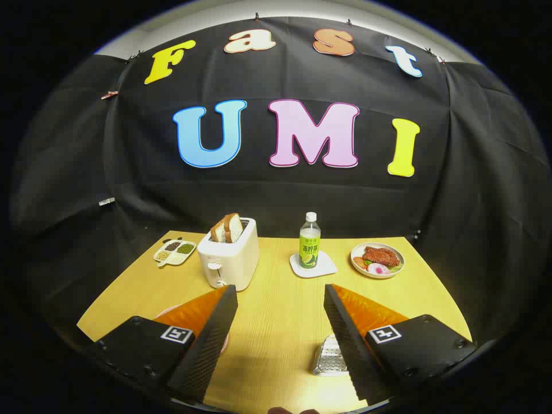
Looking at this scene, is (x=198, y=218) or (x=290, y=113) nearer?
(x=290, y=113)

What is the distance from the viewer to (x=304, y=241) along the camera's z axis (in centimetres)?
52.4

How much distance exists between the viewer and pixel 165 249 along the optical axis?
68.0cm

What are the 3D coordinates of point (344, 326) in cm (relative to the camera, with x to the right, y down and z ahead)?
(3.8, 7.8, 8.2)

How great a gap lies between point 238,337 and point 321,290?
271 millimetres

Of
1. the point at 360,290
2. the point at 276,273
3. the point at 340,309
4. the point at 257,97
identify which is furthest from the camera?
the point at 257,97

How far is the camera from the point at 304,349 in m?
0.282

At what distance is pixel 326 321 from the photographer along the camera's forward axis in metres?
0.358

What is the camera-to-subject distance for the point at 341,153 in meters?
0.694

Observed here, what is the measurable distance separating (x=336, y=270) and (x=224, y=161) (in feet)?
2.080

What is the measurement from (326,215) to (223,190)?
465 millimetres

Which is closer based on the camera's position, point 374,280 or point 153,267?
point 374,280

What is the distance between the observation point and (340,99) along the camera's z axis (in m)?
0.606

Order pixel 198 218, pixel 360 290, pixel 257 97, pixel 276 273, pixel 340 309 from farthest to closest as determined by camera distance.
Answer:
pixel 198 218
pixel 257 97
pixel 276 273
pixel 360 290
pixel 340 309

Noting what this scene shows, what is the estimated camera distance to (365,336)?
63 millimetres

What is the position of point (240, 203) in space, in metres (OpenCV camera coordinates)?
(-0.155, -0.019, 0.815)

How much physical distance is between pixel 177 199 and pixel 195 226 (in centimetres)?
17.7

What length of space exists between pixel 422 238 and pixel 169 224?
1.411 meters

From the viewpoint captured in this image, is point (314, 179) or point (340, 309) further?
point (314, 179)

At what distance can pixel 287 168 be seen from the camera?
2.426ft

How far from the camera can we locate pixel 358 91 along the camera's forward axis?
1.905 ft

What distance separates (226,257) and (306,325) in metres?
0.269

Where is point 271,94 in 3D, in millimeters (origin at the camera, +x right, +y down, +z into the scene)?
(-25, -510, 620)
